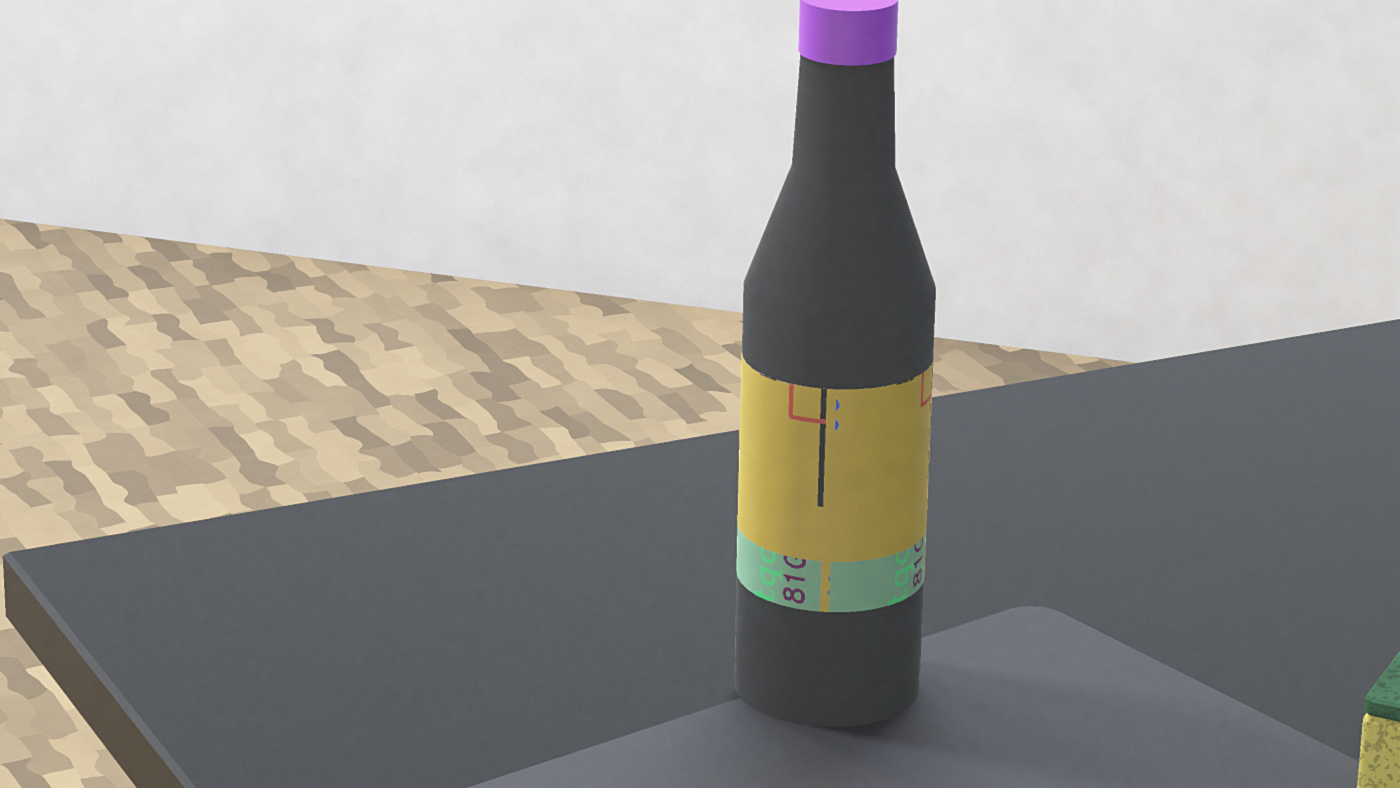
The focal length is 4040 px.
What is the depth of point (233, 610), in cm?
136.2
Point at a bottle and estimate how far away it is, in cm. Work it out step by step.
Pixel: (836, 400)
Opposite edges: (741, 360), (932, 365)
Size in the image = √((932 − 741)² + (365 − 360)²) = 191 px
Physical size ≈ 5.9 cm
Depth = focal length × physical size / size in the image = 4040 × 5.9 / 191 = 124.8 cm
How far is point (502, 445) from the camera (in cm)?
370.0
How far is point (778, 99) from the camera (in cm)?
394.1
